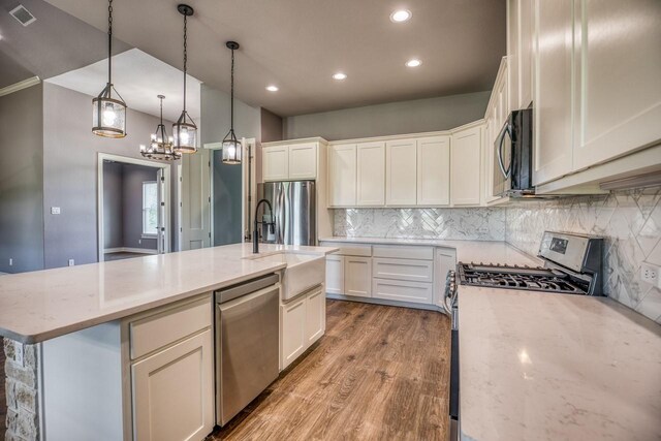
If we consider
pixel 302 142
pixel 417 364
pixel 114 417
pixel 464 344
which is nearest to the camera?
pixel 464 344

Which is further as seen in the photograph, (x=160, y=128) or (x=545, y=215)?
(x=160, y=128)

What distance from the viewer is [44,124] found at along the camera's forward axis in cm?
493

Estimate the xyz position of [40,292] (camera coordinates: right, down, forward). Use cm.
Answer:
(-123, 31, 130)

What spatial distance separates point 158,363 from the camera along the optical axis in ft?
4.28

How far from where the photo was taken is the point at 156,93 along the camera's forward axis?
5.24 meters

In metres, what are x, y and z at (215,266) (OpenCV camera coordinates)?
(-0.75, 0.30, 1.98)

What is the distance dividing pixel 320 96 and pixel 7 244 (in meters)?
6.08

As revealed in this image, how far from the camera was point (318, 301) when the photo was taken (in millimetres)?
2736

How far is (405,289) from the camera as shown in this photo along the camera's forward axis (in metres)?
3.93

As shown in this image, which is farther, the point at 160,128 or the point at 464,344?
the point at 160,128

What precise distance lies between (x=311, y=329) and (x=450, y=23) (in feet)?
9.49

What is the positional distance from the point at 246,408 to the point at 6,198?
638 centimetres

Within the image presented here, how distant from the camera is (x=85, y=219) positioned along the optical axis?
5387mm

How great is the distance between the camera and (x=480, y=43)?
2906 mm

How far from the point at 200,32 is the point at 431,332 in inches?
144

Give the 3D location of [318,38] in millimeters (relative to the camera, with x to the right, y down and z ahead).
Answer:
(-112, -1711, 2869)

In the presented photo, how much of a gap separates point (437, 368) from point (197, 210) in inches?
156

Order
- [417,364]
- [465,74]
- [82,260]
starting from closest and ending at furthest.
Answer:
1. [417,364]
2. [465,74]
3. [82,260]

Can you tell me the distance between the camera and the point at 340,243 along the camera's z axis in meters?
4.27

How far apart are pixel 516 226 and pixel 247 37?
3274 millimetres

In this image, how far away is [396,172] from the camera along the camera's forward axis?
13.9ft

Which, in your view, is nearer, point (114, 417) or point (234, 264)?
point (114, 417)
